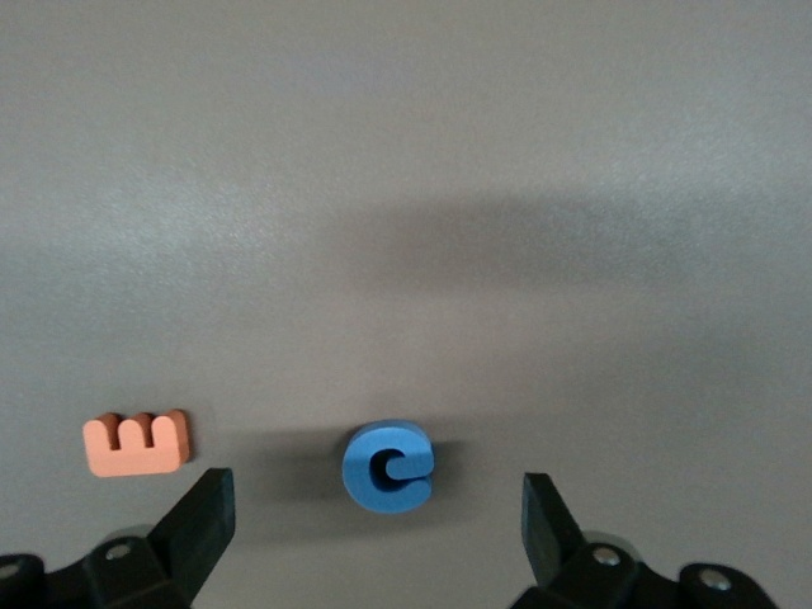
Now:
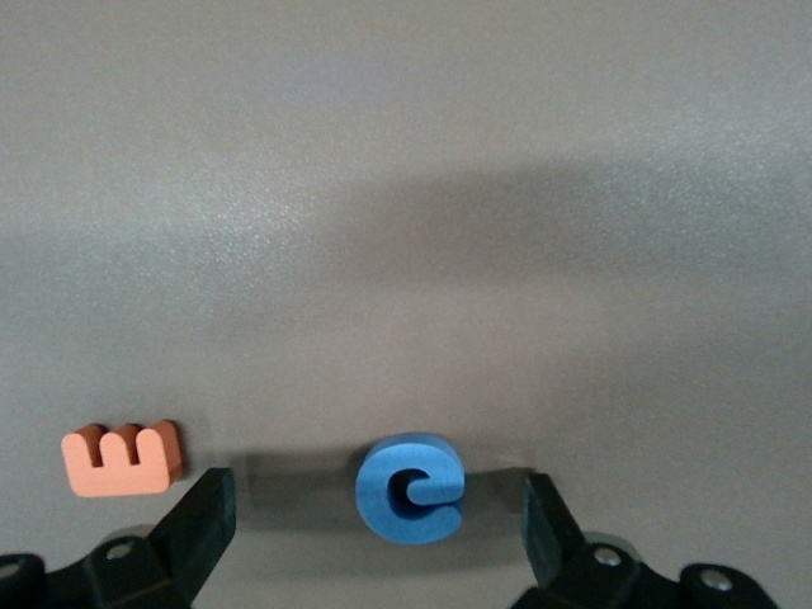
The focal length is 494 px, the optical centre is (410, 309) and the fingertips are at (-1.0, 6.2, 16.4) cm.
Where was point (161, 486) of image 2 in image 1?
[172, 467]
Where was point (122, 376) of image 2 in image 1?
[138, 370]
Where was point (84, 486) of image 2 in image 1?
[102, 467]
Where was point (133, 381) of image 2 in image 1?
[149, 375]
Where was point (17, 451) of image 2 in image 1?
[37, 437]
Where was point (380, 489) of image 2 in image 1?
[363, 466]
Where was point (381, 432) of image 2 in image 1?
[364, 418]
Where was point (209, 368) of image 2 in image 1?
[217, 364]
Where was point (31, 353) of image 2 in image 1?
[55, 349]
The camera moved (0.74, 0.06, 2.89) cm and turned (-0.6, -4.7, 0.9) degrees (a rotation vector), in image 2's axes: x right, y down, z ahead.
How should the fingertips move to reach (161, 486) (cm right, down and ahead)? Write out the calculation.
In image 1: (172, 467)
Lens distortion: small
Without the rotation = (172, 467) rotated by (0.6, 4.7, -0.9) degrees = (223, 459)
Disparity in x = 223 - 161 = 62 px
Pixels from centre = 223 - 410 = -187 px
Depth = (focal length * move right - pixels from centre * move ahead) / disparity = (494 * 0.74 - (-187) * 2.89) / 62 = (365.56 - (-540.43)) / 62 = 905.99 / 62 = 14.6 cm
Right of the camera = (x - centre x) * depth / focal length = (161 - 410) * 14.6 / 494 = -7.4 cm
Down from the camera = (y - centre y) * depth / focal length = (486 - 309) * 14.6 / 494 = 5.2 cm
From the fingertips = (right, down, depth) - fingertips = (-7.4, 5.2, 14.6) - (-1.0, 6.2, 16.4) = (-6.4, -1.0, -1.8) cm
Between the fingers? no
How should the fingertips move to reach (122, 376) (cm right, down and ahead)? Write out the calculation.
In image 1: (138, 370)
Lens distortion: small
Without the rotation = (138, 370) rotated by (0.6, 4.7, -0.9) degrees = (190, 366)
Disparity in x = 190 - 122 = 68 px
Pixels from centre = 190 - 410 = -220 px
Depth = (focal length * move right - pixels from centre * move ahead) / disparity = (494 * 0.74 - (-220) * 2.89) / 68 = (365.56 - (-635.8)) / 68 = 1001.36 / 68 = 14.7 cm
Right of the camera = (x - centre x) * depth / focal length = (122 - 410) * 14.7 / 494 = -8.6 cm
Down from the camera = (y - centre y) * depth / focal length = (376 - 309) * 14.7 / 494 = 2.0 cm
From the fingertips = (right, down, depth) - fingertips = (-8.6, 2.0, 14.7) - (-1.0, 6.2, 16.4) = (-7.6, -4.2, -1.7) cm
Between the fingers? no
